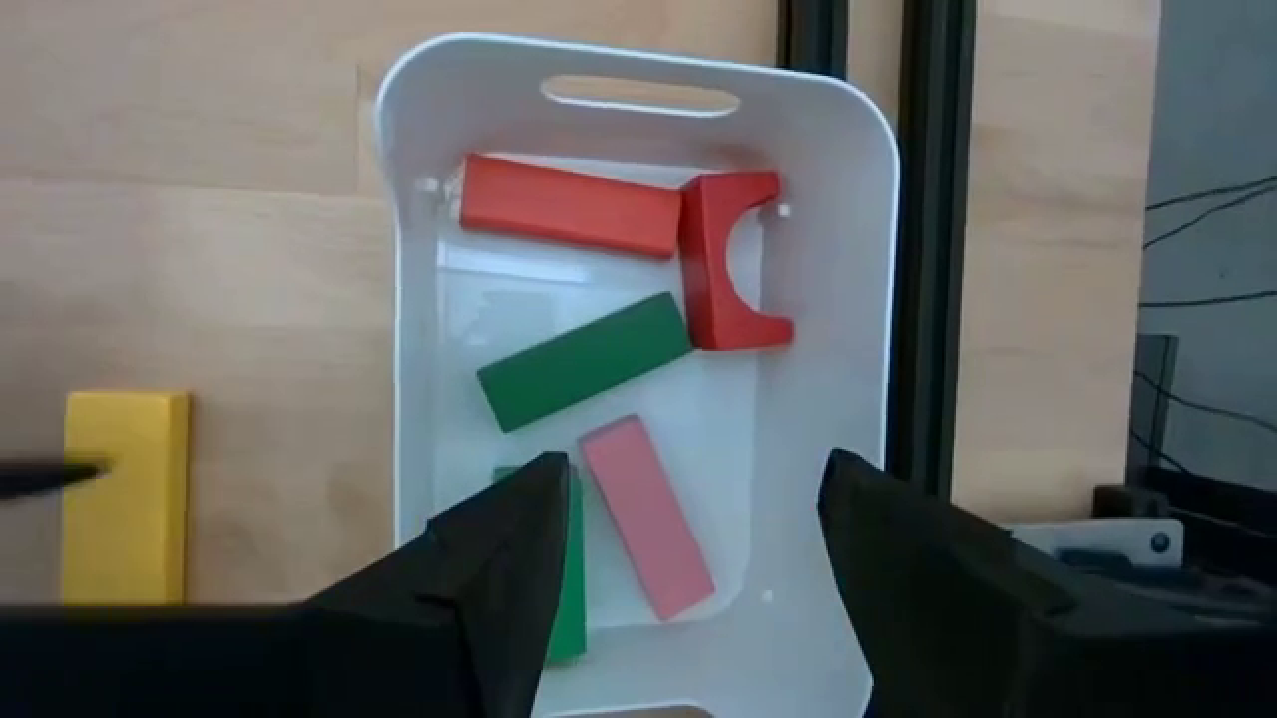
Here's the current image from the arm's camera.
Prompt: Give me the longest visible dimension of the pink bar near (643, 517).
(a) 0.14m
(b) 0.08m
Response: b

Prompt: Nearer to camera: the red bar near (569, 206), or the white tray near (402, 300)?
(a) the red bar
(b) the white tray
Response: b

Prompt: depth from camera for the pink bar near (643, 517)
(a) 0.70m
(b) 0.24m
(c) 0.41m
(d) 0.14m
Response: b

